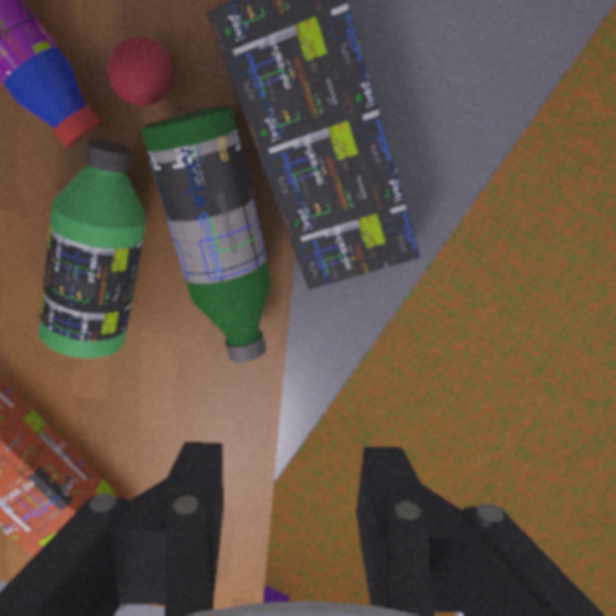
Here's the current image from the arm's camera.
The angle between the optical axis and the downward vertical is 25 deg.
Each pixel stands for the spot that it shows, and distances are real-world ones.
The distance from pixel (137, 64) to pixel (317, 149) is 12.5cm.
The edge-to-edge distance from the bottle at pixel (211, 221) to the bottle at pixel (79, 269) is 1.3cm.
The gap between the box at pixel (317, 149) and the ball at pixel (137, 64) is 3.7cm.
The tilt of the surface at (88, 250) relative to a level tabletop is 11 deg.
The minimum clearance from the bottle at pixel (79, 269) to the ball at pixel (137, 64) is 3.0cm.
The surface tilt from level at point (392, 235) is 0 deg.
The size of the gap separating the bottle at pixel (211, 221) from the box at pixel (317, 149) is 0.7cm.
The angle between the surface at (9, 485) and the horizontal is 0 deg.
